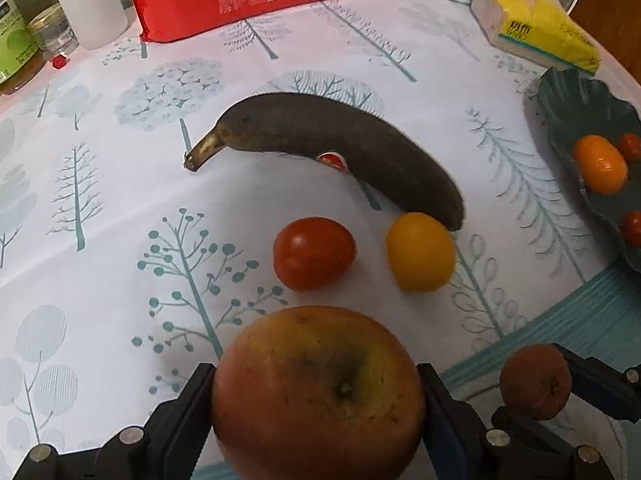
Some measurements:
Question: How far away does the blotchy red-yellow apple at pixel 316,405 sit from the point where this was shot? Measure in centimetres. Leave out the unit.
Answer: 7.6

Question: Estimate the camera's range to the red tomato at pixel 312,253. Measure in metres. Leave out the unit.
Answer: 0.135

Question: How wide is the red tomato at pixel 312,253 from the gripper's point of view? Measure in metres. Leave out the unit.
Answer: 0.036

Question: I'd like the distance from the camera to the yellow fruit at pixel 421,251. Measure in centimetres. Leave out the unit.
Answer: 13.4

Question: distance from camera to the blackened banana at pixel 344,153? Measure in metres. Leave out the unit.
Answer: 0.157

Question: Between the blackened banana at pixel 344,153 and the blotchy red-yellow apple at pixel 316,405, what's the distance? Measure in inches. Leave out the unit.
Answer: 4.9

